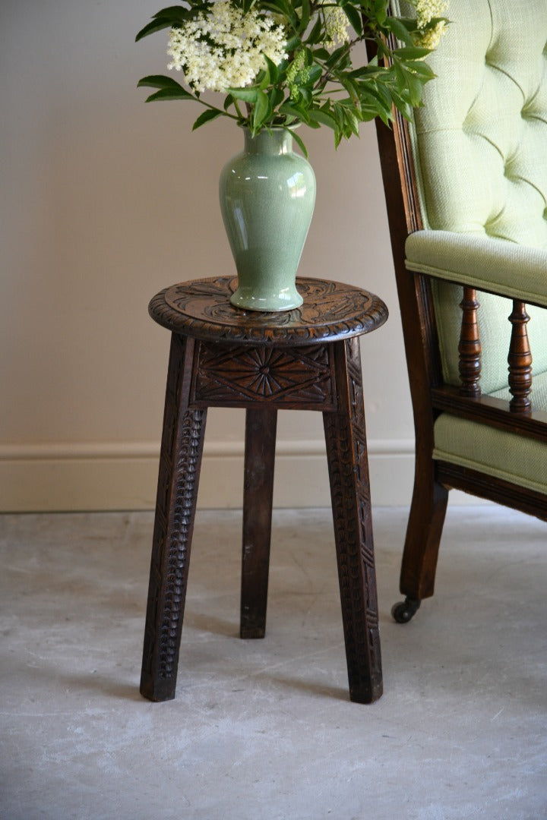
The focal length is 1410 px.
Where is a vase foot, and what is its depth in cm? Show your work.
Location: (266, 300)
Opposite edges: (229, 299), (302, 301)
Span in the image = sqrt((302 - 229)^2 + (301 - 299)^2) = 73 px
Physical span ≈ 9.5 cm
Distance from the camera = focal length * physical span / span in the image = 1410 * 9.5 / 73 = 183.5 cm
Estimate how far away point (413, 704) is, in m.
1.955
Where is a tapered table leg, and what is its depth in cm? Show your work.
Location: (352, 525)
Opposite edges: (343, 342), (365, 702)
Span in the image = sqrt((365 - 343)^2 + (702 - 342)^2) = 361 px
Physical span ≈ 48.0 cm
Distance from the camera = focal length * physical span / span in the image = 1410 * 48.0 / 361 = 187.5 cm
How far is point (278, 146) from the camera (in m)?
1.795
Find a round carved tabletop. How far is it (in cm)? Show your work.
Location: (268, 327)
Opposite edges: (148, 309), (386, 316)
Span in the image = sqrt((386 - 148)^2 + (316 - 309)^2) = 238 px
Physical span ≈ 30.6 cm
Distance from the camera = focal length * physical span / span in the image = 1410 * 30.6 / 238 = 181.3 cm
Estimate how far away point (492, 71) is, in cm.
200.8
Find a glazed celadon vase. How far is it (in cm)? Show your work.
Location: (267, 218)
Opposite edges: (265, 310), (268, 131)
Span in the image = sqrt((268 - 265)^2 + (310 - 131)^2) = 179 px
Physical span ≈ 22.8 cm
Distance from the camera = focal length * physical span / span in the image = 1410 * 22.8 / 179 = 179.6 cm
